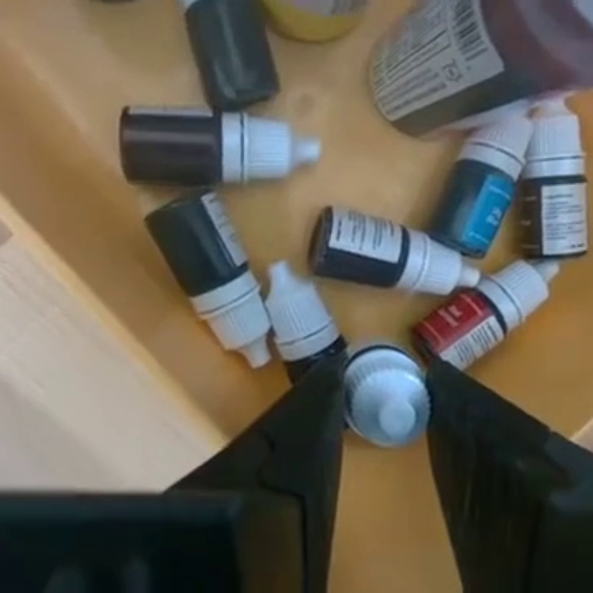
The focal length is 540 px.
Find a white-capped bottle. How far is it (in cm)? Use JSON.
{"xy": [384, 396], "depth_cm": 9.7}
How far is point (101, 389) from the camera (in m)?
0.151
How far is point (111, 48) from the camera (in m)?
0.139
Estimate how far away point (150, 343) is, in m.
0.105
